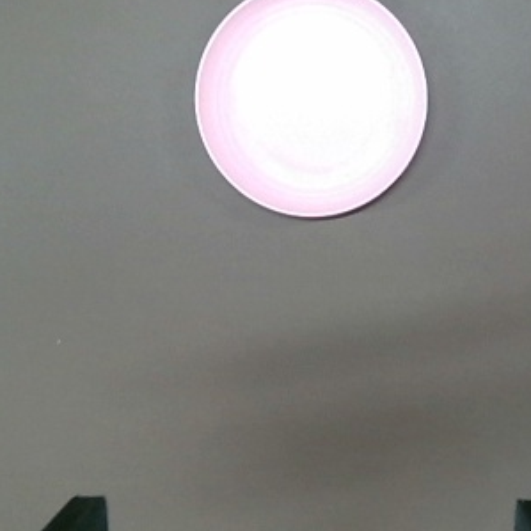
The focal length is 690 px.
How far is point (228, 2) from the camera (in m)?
0.60
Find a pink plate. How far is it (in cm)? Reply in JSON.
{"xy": [309, 96], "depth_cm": 59.7}
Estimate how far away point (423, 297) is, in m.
0.63
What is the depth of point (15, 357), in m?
0.65
